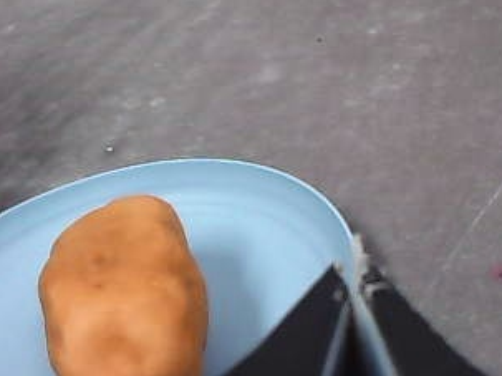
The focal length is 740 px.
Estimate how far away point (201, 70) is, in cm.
51.9
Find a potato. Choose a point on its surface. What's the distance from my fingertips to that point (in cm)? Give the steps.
Where the fingertips would meet: pixel (352, 280), depth ≈ 13.4 cm
Potato: pixel (120, 284), depth ≈ 25.1 cm
Ahead = object depth − fingertip depth = 25.1 − 13.4 = 11.7 cm
Right of the fingertips ≈ -7.8 cm
Down from the fingertips ≈ 2.4 cm
Total distance = √(ahead² + right² + down²) = √(11.7² + (-7.8)² + 2.4²) = 14.3 cm
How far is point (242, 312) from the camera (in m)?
0.305
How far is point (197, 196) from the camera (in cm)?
36.7
